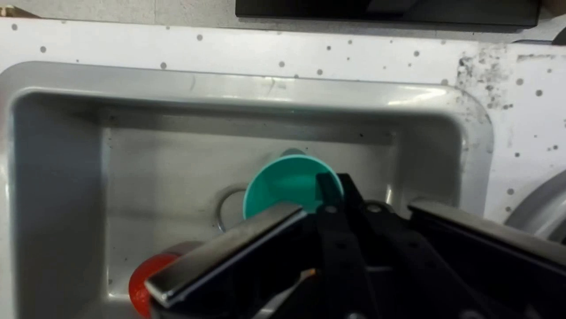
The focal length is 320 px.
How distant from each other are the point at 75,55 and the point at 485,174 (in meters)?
0.208

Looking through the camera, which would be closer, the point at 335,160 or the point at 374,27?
the point at 335,160

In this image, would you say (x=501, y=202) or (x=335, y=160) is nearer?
(x=501, y=202)

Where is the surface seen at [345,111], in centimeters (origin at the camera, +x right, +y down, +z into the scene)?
(3.2, -2.4, 16.3)

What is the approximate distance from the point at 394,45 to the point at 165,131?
160 mm

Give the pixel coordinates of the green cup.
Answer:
[287, 184]

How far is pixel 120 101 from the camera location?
0.578ft

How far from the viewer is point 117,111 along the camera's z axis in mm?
229

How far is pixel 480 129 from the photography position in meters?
0.152

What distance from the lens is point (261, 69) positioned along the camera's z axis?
159 mm

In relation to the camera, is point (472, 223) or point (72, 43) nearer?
point (472, 223)

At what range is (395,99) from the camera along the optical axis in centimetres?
15.6

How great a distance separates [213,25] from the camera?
69.9cm

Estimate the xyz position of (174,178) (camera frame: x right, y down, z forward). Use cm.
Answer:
(-7.8, 1.4, 23.4)

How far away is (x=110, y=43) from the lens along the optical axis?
160 millimetres

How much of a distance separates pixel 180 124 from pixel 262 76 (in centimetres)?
9.6

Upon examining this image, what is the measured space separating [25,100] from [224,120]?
0.110 metres

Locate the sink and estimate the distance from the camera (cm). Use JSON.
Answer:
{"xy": [177, 84], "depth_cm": 16.0}

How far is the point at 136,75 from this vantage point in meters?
0.160
